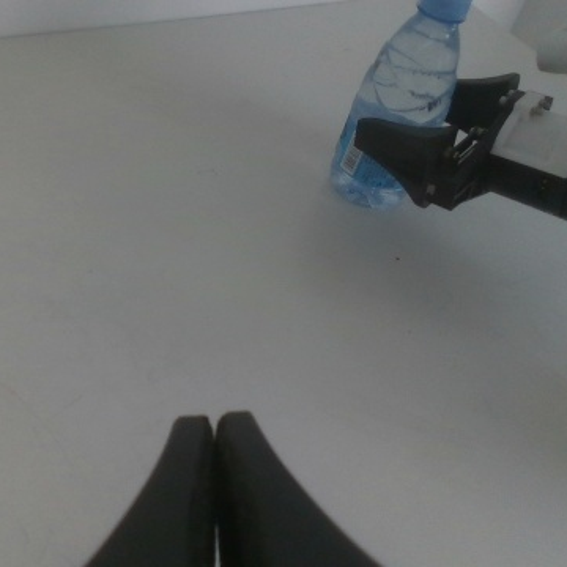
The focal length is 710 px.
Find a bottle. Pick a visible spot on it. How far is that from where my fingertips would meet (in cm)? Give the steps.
Where the fingertips would meet: at (229, 457), depth ≈ 11.9 cm
Bottle: at (405, 93), depth ≈ 47.5 cm
Ahead = object depth - fingertip depth = 47.5 - 11.9 = 35.6 cm
Right of the fingertips ≈ 12.8 cm
Down from the fingertips ≈ -15.7 cm
Distance = √(ahead² + right² + down²) = √(35.6² + 12.8² + (-15.7)²) = 41.0 cm
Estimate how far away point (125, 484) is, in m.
0.363
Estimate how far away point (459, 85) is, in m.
0.506
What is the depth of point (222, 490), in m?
0.094
